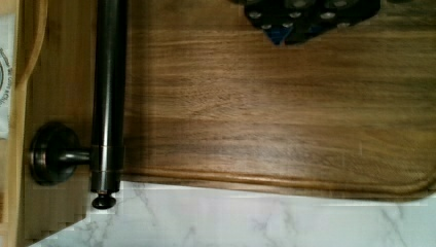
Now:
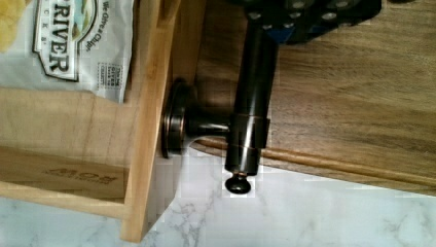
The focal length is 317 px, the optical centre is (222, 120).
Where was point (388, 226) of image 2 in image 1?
[256, 226]
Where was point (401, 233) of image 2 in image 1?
[268, 230]
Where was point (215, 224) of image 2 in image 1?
[115, 237]
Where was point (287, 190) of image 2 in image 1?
[170, 202]
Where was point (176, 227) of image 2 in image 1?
[84, 243]
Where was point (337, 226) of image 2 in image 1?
[214, 229]
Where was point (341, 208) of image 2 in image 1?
[215, 213]
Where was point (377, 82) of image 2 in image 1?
[224, 103]
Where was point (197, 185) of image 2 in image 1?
hidden
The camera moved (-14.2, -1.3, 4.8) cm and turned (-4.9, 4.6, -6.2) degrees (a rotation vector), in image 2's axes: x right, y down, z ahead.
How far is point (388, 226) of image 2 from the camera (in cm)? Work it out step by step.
Same point in image 1: (256, 226)
Lens distortion: small
Without the rotation = (256, 226) rotated by (4.9, -4.6, 6.2) degrees = (220, 198)
Shift in x = 220 − 388 = -168 px
Pixels from centre = 220 − 222 = -2 px
Depth = (focal length × move right − pixels from centre × move ahead) / shift = (317 × (-14.2) − (-2) × 4.8) / (-168) = (-4501.4 − (-9.6)) / (-168) = -4491.8 / (-168) = 26.7 cm
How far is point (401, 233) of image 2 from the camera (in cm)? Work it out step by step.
Same point in image 1: (268, 230)
Lens distortion: small
Without the rotation = (268, 230) rotated by (4.9, -4.6, 6.2) degrees = (231, 203)
Shift in x = 231 − 401 = -170 px
Pixels from centre = 231 − 222 = 9 px
Depth = (focal length × move right − pixels from centre × move ahead) / shift = (317 × (-14.2) − 9 × 4.8) / (-170) = (-4501.4 − 43.2) / (-170) = -4544.6 / (-170) = 26.7 cm
